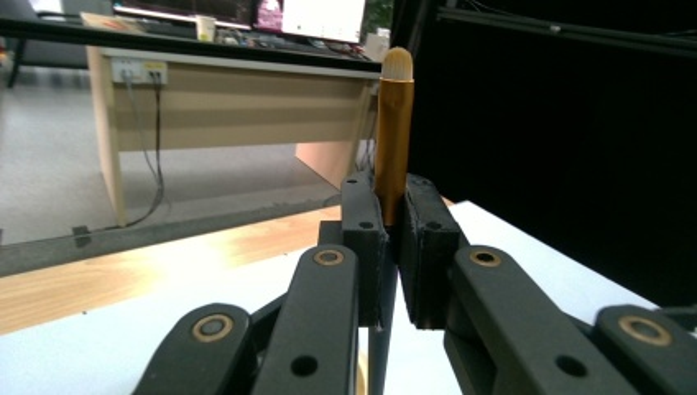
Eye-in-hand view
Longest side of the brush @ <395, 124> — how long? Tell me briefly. Estimated 2 inches.
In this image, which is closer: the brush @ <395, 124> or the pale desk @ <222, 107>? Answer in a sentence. That's the brush.
